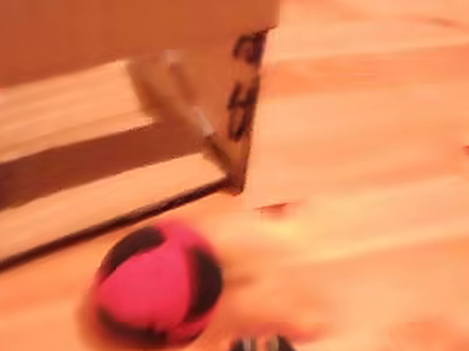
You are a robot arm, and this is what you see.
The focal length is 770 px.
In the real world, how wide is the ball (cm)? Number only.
5
